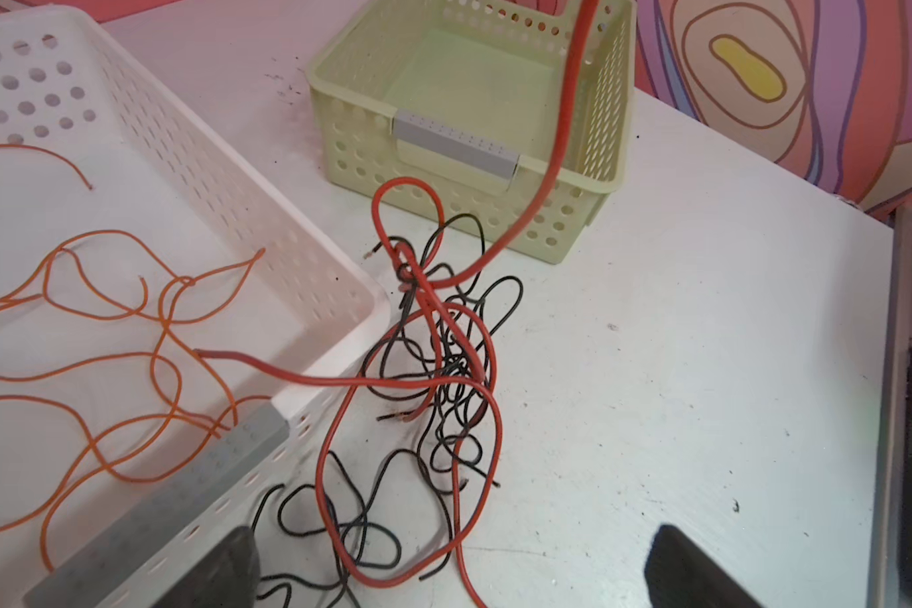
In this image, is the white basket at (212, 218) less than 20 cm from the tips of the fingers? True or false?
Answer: False
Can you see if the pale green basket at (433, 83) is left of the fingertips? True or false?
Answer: True
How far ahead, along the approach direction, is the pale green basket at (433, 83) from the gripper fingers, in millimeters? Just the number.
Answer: 428
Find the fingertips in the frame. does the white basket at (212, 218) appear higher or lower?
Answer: Higher
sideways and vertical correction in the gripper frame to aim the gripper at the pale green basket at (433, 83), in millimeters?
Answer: left 14, up 70
